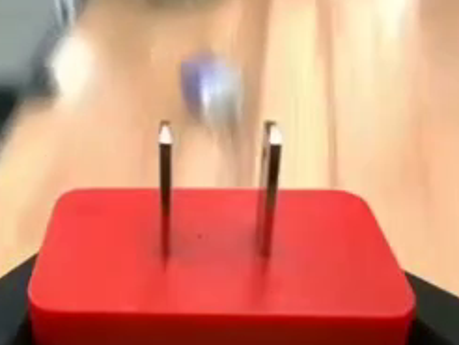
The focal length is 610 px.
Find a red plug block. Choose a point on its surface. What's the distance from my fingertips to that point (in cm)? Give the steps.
Where the fingertips would meet: pixel (199, 271), depth ≈ 10.9 cm
Red plug block: pixel (221, 273), depth ≈ 7.6 cm
Forward = object depth − fingertip depth = 7.6 − 10.9 = -3.3 cm
Right of the fingertips ≈ 0.0 cm
Down from the fingertips ≈ -0.5 cm
Total distance = √(forward² + right² + down²) = √((-3.3)² + 0.0² + (-0.5)²) = 3.3 cm
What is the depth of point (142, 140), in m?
0.40
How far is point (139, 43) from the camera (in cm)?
49.9
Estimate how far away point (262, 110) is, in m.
0.40
